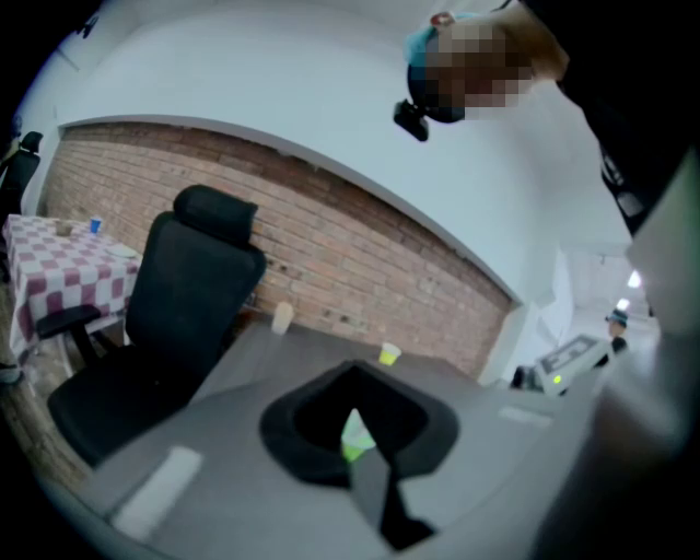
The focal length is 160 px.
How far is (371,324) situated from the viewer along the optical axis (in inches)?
30.95

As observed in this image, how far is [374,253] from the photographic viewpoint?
748 millimetres

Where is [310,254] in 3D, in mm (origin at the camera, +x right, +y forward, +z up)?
(-168, 673, 108)

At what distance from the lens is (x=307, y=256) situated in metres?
0.67

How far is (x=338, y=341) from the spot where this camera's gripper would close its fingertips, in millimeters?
607

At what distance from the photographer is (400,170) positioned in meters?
0.59

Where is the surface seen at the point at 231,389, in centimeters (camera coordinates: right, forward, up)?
(-22.2, 23.5, -20.5)

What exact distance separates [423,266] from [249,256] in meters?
0.80

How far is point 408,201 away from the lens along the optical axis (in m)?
0.62

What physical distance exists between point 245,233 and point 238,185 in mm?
283

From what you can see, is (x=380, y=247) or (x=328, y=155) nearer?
(x=328, y=155)

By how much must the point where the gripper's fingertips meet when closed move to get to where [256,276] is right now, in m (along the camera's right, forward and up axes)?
(-0.324, 0.405, 0.067)

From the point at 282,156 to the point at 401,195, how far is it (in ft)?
1.75

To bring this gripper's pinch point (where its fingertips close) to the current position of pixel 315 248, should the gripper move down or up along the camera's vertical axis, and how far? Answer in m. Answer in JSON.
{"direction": "up", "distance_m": 0.184}

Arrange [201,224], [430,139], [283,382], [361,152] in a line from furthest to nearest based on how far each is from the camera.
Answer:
[430,139] → [361,152] → [201,224] → [283,382]

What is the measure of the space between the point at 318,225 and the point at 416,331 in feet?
2.46

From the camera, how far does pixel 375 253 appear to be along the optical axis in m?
0.75

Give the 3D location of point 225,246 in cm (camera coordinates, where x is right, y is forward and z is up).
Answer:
(-42.7, 48.4, 11.5)

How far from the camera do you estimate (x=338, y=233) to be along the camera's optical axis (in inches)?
27.31

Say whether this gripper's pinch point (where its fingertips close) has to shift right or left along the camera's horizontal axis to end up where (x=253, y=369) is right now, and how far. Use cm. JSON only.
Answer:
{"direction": "left", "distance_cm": 22.9}

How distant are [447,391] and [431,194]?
83.8 cm

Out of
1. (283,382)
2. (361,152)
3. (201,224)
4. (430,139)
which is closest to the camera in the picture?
(283,382)

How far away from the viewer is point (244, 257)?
1.655ft

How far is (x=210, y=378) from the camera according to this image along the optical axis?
22.9 cm

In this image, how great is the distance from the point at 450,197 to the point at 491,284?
0.81m

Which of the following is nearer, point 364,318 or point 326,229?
point 326,229

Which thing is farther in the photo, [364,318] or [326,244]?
[364,318]
